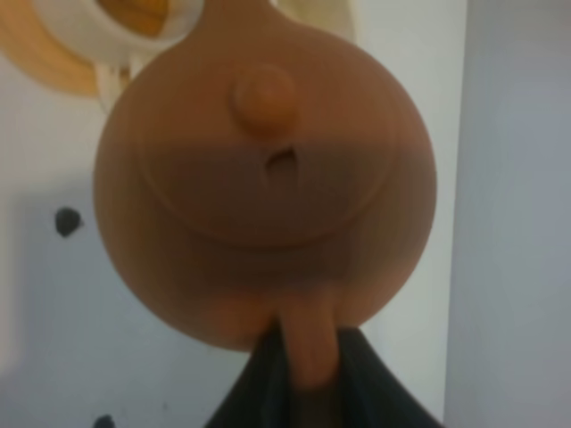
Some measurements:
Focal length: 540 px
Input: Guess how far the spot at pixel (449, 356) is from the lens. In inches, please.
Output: 15.7 in
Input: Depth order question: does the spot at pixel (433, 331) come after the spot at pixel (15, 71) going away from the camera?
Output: yes
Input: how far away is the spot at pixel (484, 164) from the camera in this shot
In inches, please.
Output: 16.3 in
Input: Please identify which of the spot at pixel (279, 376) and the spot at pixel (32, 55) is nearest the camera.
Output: the spot at pixel (279, 376)
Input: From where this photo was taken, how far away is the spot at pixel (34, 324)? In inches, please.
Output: 7.6 in
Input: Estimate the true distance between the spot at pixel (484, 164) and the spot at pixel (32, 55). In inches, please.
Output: 12.9 in
